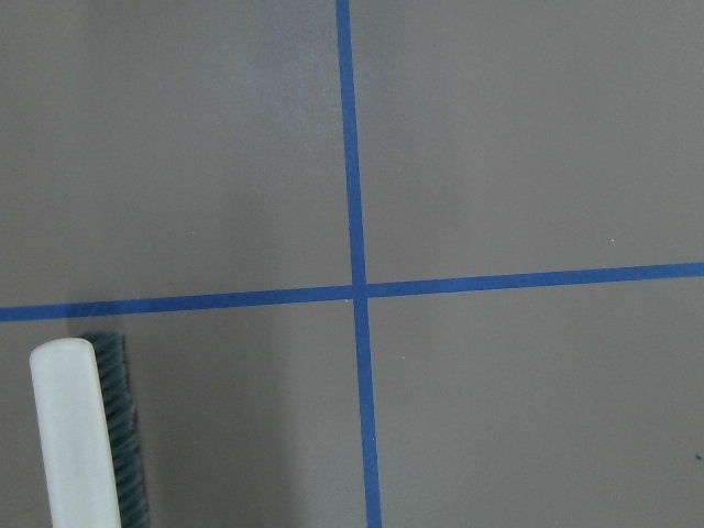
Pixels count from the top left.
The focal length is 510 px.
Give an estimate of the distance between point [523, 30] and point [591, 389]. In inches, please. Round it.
My estimate is 10 in.
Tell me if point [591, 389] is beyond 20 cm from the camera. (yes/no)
Yes
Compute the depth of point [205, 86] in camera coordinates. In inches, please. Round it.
Estimated at 14 in.
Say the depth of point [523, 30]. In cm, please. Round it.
Depth: 37 cm.
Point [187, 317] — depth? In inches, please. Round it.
I'd say 14 in.
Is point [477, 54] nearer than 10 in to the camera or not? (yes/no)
No
